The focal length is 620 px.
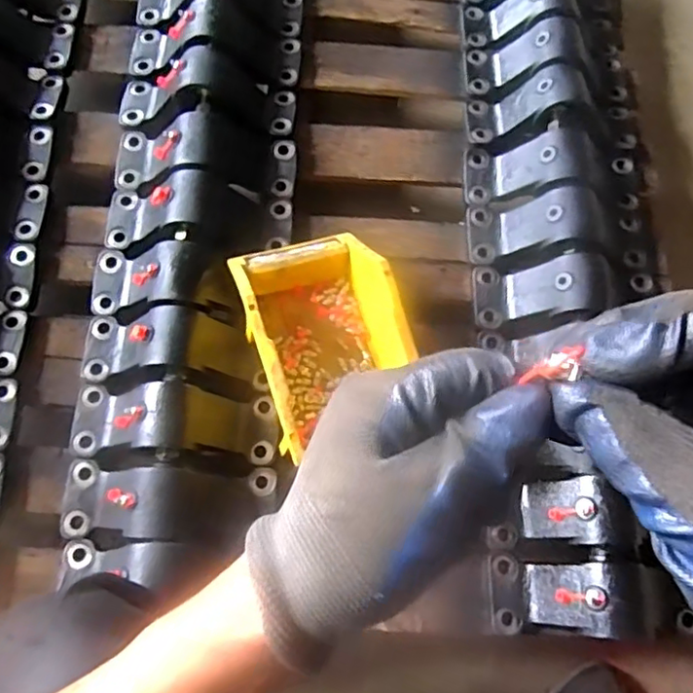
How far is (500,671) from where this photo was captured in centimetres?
74.2

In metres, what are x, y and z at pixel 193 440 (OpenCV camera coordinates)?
(-0.160, 0.098, 0.644)

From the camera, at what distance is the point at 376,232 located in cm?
77.9

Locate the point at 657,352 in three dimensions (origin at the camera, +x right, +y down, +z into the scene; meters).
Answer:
(0.101, 0.002, 0.199)

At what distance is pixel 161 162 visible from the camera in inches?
29.89

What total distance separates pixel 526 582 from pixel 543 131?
1.778 ft

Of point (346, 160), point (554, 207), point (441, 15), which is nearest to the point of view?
point (554, 207)

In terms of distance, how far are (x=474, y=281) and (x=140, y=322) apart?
1.304 ft

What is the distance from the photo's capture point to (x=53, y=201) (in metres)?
0.790

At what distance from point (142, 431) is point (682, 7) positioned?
1.079 meters

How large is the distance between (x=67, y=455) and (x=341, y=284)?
36.3 cm

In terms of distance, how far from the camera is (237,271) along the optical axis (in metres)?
0.678

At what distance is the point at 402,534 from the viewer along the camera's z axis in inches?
8.22

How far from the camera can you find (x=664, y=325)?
0.200 m

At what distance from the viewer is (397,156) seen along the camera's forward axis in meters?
0.820

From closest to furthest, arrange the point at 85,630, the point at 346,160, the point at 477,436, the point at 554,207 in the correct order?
the point at 477,436 < the point at 85,630 < the point at 554,207 < the point at 346,160

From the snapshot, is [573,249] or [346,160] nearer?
[573,249]

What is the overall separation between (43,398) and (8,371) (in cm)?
4.8

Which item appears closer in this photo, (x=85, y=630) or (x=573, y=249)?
(x=85, y=630)

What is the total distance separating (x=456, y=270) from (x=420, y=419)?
0.564 meters

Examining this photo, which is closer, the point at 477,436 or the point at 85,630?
the point at 477,436

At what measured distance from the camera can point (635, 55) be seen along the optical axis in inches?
39.78

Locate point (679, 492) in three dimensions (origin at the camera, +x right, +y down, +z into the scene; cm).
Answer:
(10.3, 4.5, 19.0)
